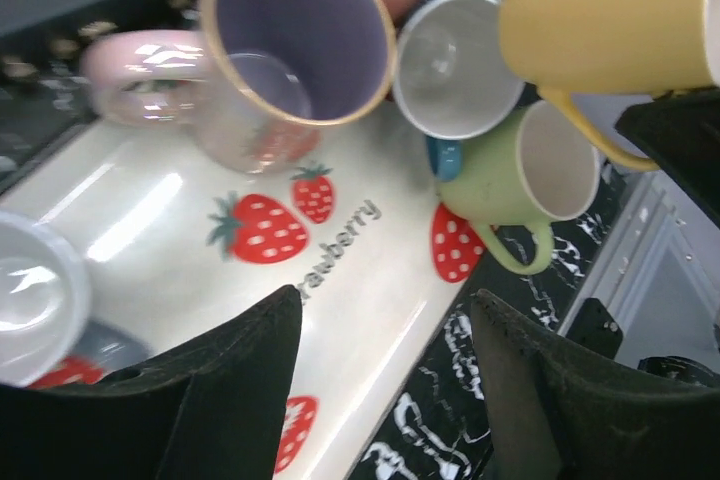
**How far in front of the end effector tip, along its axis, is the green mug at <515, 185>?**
12.2 cm

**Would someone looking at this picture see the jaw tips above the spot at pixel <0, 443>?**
Yes

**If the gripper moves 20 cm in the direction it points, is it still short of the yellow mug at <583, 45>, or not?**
No

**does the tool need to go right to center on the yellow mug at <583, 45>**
Yes

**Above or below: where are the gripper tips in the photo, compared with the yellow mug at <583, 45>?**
Below

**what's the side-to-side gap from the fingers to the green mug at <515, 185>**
8.1 cm right

